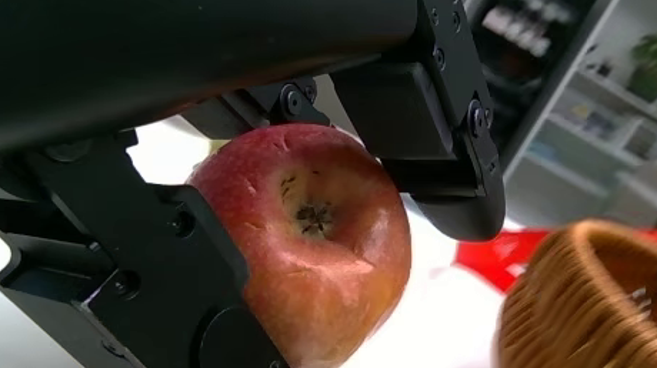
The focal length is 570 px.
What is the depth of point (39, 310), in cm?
8.7
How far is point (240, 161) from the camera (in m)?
0.132
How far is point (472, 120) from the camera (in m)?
0.139
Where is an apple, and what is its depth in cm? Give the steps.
Position in the image: (304, 201)
Opposite edges: (265, 129), (365, 339)
Span in the image = sqrt((365 - 265)**2 + (339 - 129)**2) = 233 px
Actual span ~ 5.6 cm
Distance = focal length * actual span / span in the image = 570 * 5.6 / 233 = 13.7 cm
